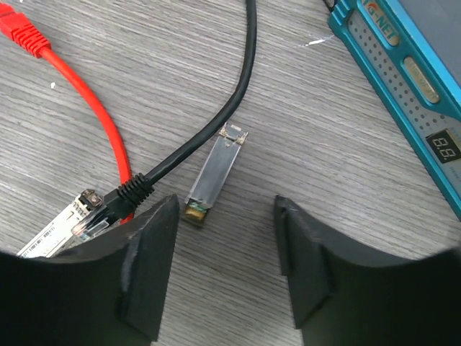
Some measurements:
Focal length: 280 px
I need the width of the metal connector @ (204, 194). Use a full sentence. A gripper closing on the metal connector @ (204, 194) needs an opening of about 1.4 cm.
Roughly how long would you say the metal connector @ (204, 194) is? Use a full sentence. The real-world length of the metal connector @ (204, 194) comes to approximately 5.8 cm.
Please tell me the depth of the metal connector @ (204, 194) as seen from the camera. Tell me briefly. The camera depth at the metal connector @ (204, 194) is 15.1 cm.
